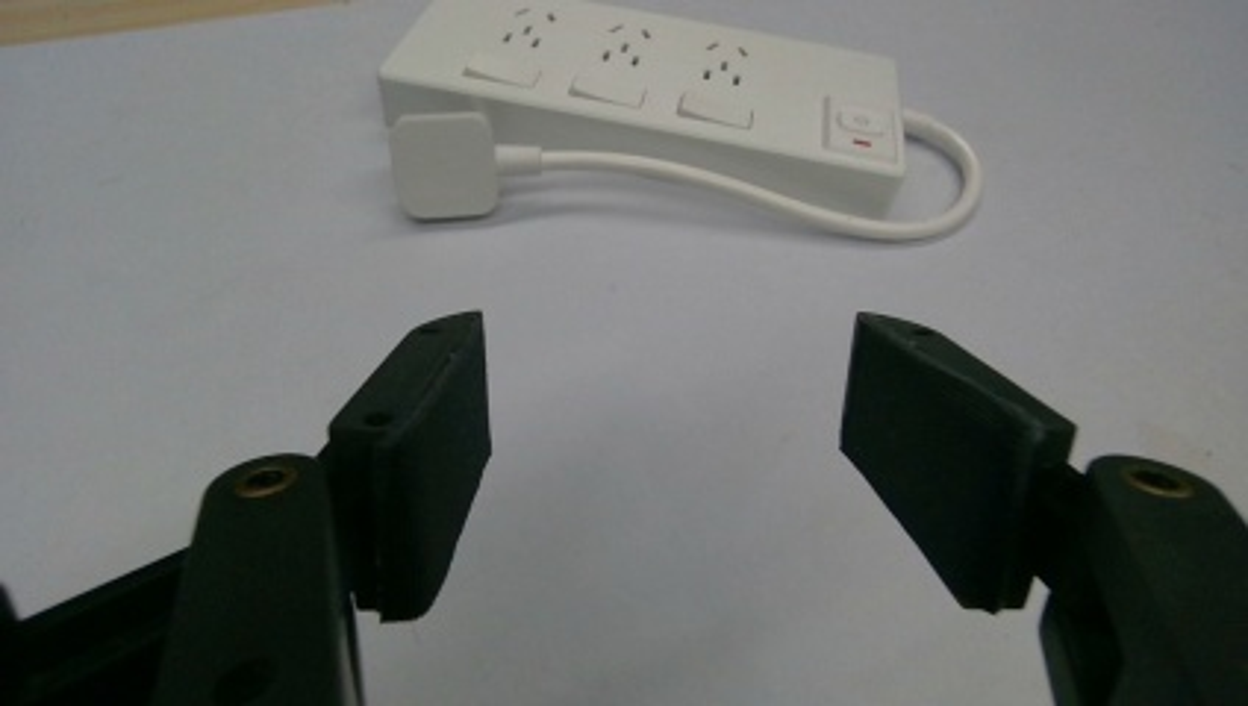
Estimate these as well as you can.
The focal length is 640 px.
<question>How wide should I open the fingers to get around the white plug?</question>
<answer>Just about 37 mm.</answer>
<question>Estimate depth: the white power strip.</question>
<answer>Somewhere near 266 mm.</answer>
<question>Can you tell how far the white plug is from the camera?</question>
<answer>It's about 229 mm away.</answer>
